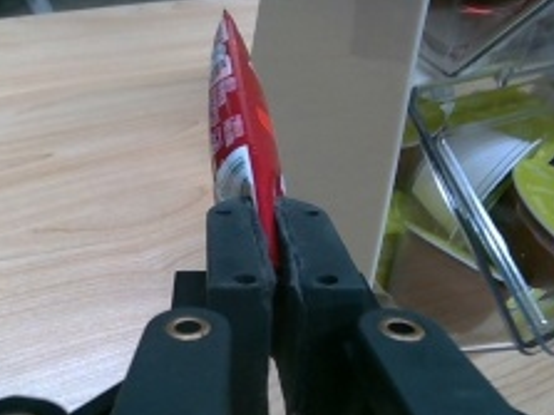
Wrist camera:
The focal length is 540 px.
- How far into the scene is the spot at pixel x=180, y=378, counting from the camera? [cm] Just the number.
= 6.1
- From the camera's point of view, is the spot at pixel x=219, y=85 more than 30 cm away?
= nope
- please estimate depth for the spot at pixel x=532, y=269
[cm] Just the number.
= 20.8
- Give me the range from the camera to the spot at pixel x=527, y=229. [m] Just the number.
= 0.205
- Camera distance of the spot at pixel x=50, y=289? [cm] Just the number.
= 24.4
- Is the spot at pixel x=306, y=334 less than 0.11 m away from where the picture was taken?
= yep
